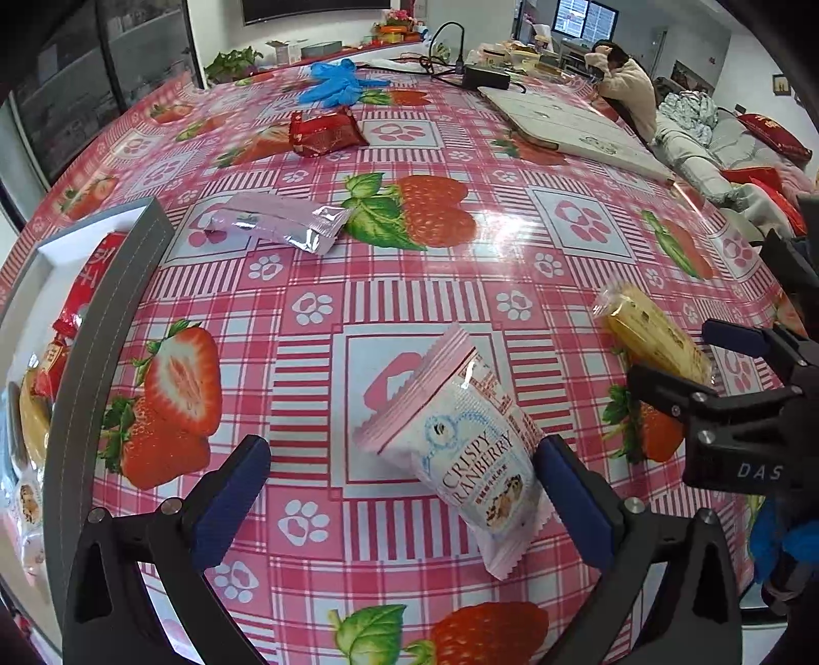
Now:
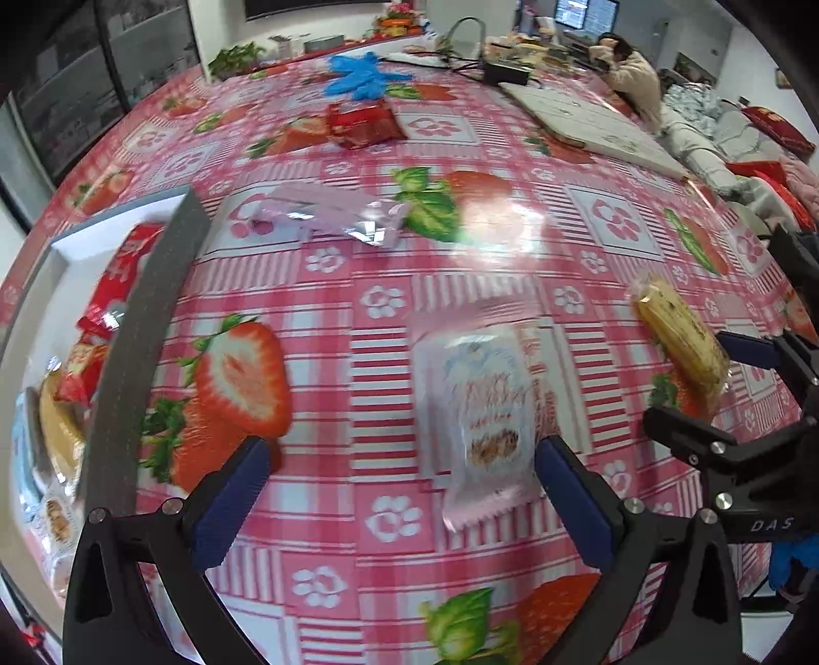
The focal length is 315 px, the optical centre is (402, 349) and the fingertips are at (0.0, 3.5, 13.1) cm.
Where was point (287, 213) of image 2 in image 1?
[234, 222]
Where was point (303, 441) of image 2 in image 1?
[227, 441]
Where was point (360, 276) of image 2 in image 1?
[295, 283]
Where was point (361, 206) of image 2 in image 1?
[305, 214]
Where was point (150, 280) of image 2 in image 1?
[109, 287]
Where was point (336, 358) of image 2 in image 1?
[263, 363]
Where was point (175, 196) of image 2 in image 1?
[140, 207]
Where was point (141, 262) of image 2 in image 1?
[107, 270]
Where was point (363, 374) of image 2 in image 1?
[285, 380]
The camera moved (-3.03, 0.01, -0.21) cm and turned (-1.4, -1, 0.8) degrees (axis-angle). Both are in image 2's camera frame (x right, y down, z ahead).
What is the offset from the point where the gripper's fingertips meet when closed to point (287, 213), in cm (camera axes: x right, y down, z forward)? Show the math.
In image 1: (234, 222)
Lens distortion: too large to triangulate
Estimated depth ~ 15.3 cm
Right of the camera ~ -6.3 cm
Down from the camera ~ -7.5 cm
Offset = (right, down, depth) - fingertips = (-6.3, -7.5, 15.3) - (0.0, 3.5, 13.1) = (-6.3, -11.0, 2.2) cm
Between the fingers? no
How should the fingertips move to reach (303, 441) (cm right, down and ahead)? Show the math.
In image 1: (227, 441)
Lens distortion: too large to triangulate
Estimated depth ~ 11.5 cm
Right of the camera ~ -3.8 cm
Down from the camera ~ 3.6 cm
Offset = (right, down, depth) - fingertips = (-3.8, 3.6, 11.5) - (0.0, 3.5, 13.1) = (-3.8, 0.1, -1.6) cm
Between the fingers? maybe
